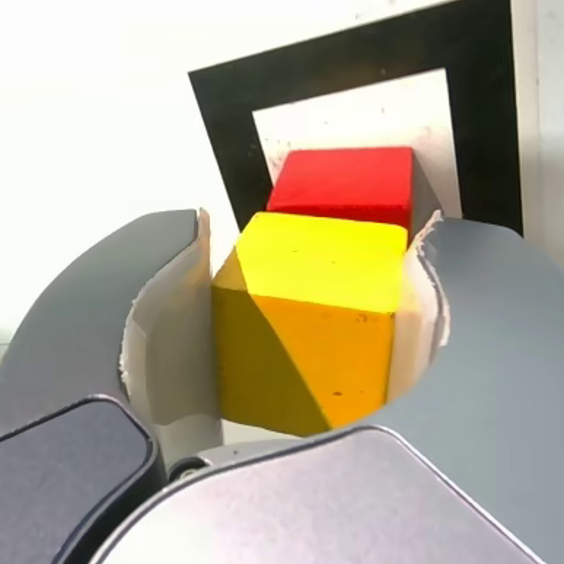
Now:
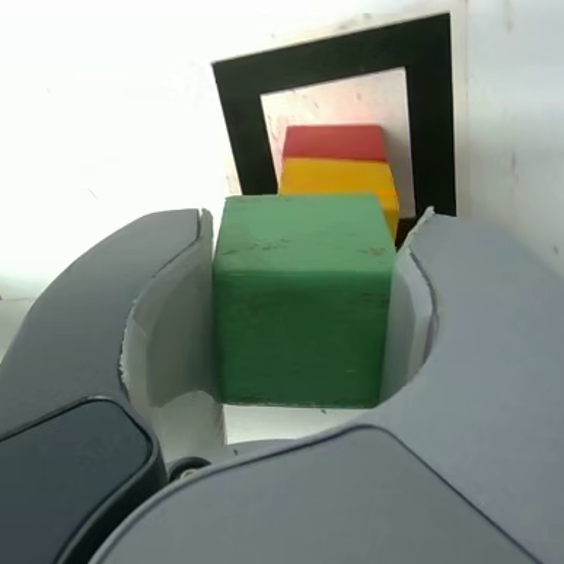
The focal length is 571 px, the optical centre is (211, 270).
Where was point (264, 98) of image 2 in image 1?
[258, 116]
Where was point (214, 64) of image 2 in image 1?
[194, 74]
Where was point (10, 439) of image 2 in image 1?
on the gripper
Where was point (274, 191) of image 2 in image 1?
hidden
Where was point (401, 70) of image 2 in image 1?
[440, 72]
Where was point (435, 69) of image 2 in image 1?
[489, 68]
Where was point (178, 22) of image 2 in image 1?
[143, 23]
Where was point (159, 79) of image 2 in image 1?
[128, 95]
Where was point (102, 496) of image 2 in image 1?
on the gripper
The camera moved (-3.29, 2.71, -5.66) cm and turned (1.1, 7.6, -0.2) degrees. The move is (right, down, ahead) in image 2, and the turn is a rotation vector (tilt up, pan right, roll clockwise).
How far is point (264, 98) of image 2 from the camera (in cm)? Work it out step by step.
Match in image 1: (258, 116)
Lens distortion: small
Without the rotation = (258, 116) rotated by (-1.1, -7.6, 0.2) degrees = (183, 128)
Shift in x = 183 - 264 = -81 px
Pixels from centre = 183 - 211 = -28 px
Depth = (focal length × move right - pixels from centre × move ahead) / shift = (571 × (-3.29) - (-28) × (-5.66)) / (-81) = (-1878.59 - 158.48) / (-81) = -2037.07 / (-81) = 25.1 cm
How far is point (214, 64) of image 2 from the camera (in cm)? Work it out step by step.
Match in image 1: (194, 74)
Lens distortion: small
Without the rotation = (194, 74) rotated by (-1.1, -7.6, 0.2) degrees = (118, 84)
Shift in x = 118 - 214 = -96 px
Pixels from centre = 118 - 211 = -93 px
Depth = (focal length × move right - pixels from centre × move ahead) / shift = (571 × (-3.29) - (-93) × (-5.66)) / (-96) = (-1878.59 - 526.38) / (-96) = -2404.97 / (-96) = 25.1 cm
